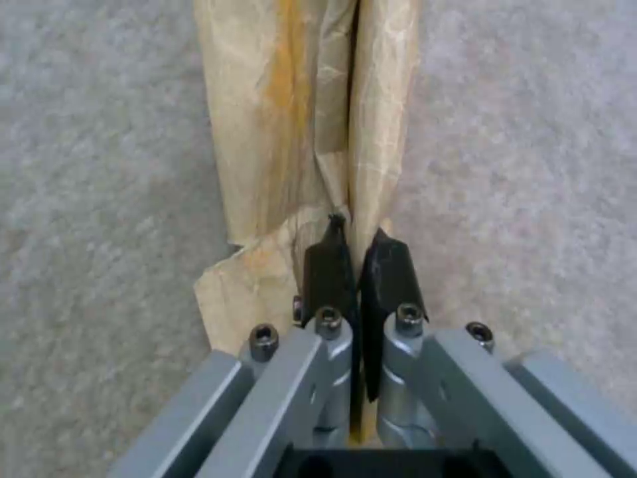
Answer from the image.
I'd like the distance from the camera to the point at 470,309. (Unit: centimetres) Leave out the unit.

14.9

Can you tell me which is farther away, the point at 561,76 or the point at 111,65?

point at 561,76

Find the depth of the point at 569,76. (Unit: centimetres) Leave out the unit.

23.4

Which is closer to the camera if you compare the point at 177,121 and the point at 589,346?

point at 177,121

